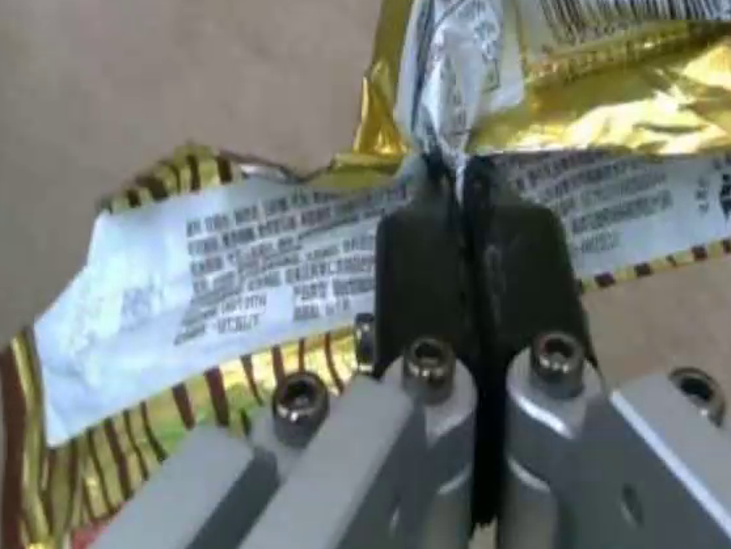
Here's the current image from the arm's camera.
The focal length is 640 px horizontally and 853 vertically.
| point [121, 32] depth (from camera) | 38.0 cm. |
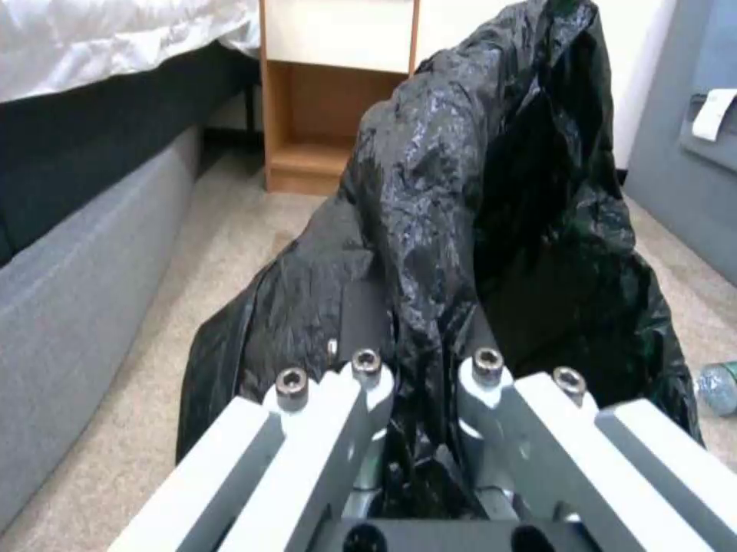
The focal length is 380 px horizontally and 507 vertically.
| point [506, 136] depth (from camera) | 16.6 cm. |
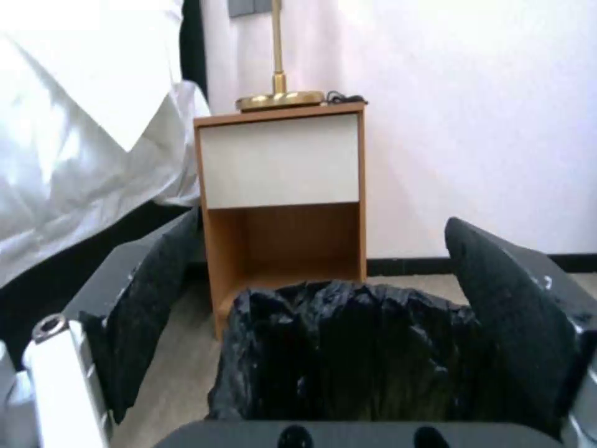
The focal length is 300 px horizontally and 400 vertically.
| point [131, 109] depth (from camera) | 39.8 cm. |
